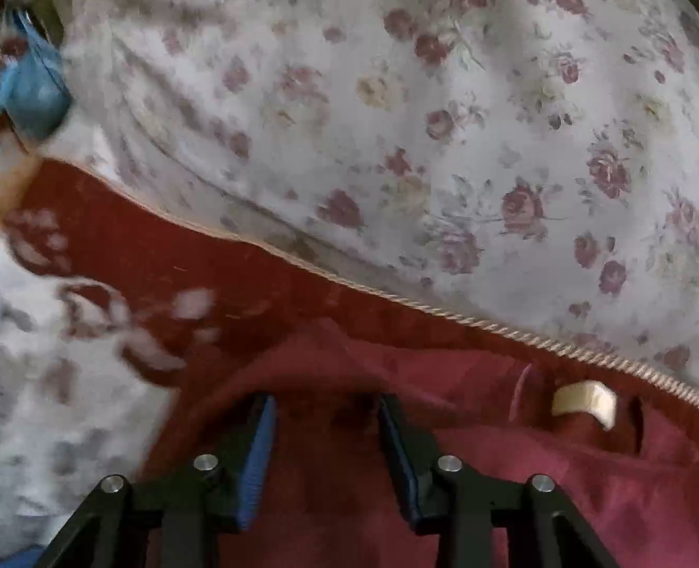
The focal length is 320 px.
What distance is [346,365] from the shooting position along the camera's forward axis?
0.116m

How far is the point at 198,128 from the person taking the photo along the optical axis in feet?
0.744

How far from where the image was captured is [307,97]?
0.610 feet

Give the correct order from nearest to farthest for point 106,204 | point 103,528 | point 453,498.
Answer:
point 103,528 < point 453,498 < point 106,204

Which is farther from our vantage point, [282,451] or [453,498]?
[282,451]

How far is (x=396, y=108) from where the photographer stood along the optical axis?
166 millimetres

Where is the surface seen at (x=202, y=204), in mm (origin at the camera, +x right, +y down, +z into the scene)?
(-129, -74, 261)

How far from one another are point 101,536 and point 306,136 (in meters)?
0.219

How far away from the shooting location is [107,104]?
0.900 feet

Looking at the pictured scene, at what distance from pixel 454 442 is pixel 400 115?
169 millimetres

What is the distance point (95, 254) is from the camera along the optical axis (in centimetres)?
25.4

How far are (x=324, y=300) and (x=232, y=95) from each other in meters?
0.175

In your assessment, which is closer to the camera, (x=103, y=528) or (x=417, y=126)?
(x=103, y=528)

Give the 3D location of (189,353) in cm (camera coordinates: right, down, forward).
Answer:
(-10.1, 4.2, 18.2)

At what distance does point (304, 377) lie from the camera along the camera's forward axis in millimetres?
112

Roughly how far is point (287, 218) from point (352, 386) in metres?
0.150

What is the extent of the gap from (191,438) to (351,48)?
0.752 feet

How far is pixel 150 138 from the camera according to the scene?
253 mm

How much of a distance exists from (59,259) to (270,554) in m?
0.346

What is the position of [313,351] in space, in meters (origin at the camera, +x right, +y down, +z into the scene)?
(-0.013, 0.026, 0.120)

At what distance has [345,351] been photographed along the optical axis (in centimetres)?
12.2

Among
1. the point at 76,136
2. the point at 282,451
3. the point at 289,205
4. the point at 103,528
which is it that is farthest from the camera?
the point at 76,136

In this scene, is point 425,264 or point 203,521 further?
point 425,264
